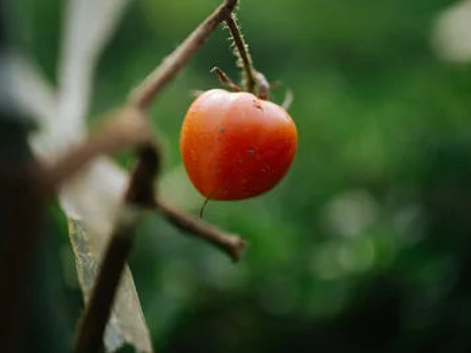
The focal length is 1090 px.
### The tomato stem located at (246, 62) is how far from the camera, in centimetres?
About 29.6 cm

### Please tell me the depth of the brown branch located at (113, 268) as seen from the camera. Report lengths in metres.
About 0.261 m

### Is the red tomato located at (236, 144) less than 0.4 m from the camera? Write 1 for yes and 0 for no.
1

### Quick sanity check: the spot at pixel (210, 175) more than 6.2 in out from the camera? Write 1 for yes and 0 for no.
1

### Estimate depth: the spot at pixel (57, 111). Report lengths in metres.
About 0.242 m

